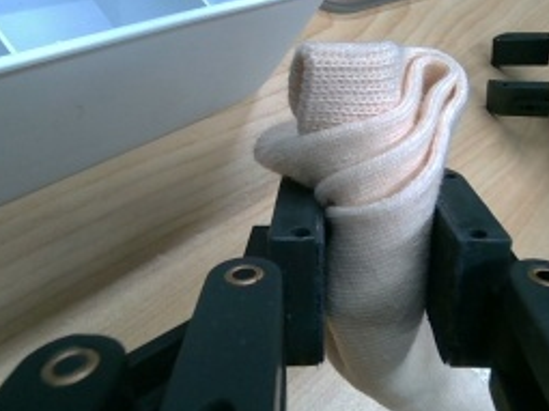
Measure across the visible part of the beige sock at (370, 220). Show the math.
Real span: about 7.4 cm
Edges: (354, 43), (387, 406)
Apparent span = sqrt((387 - 354)^2 + (406 - 43)^2) = 364 px
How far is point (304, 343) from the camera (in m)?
0.079
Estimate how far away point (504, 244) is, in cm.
7.4
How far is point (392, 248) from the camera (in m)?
0.084
